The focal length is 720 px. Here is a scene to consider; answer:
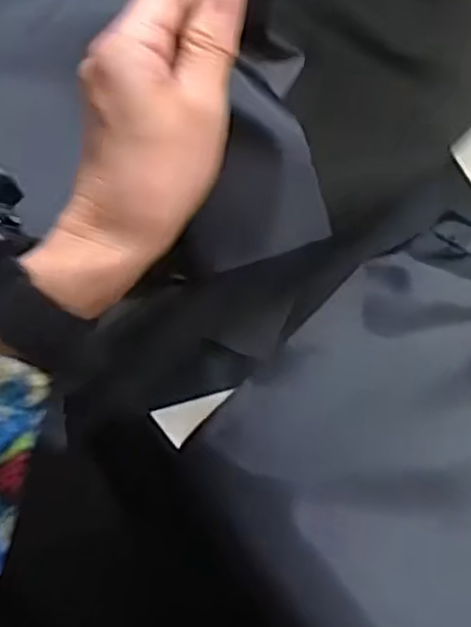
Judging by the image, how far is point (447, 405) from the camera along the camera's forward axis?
391 mm

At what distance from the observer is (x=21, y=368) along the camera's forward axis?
0.279m

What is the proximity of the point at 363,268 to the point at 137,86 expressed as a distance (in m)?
0.199

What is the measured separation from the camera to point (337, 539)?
37.8cm

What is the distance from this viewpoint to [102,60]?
26.2 cm

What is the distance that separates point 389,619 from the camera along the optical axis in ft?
1.197

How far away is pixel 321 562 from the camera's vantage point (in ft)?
1.233

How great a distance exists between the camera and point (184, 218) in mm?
289

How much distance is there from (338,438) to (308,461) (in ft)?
0.064

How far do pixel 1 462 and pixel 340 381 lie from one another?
0.187 meters

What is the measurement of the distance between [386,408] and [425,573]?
0.252 feet

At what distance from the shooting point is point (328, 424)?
0.394 meters

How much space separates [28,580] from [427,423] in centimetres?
42.5

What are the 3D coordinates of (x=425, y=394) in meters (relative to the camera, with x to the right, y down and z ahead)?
(0.099, 0.039, 0.394)

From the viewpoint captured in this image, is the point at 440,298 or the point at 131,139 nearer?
the point at 131,139

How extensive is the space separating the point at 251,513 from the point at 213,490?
23mm

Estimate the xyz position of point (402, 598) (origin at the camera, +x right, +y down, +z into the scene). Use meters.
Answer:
(0.077, 0.129, 0.367)

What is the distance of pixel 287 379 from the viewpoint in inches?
15.90

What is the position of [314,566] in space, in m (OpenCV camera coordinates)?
(0.038, 0.118, 0.376)
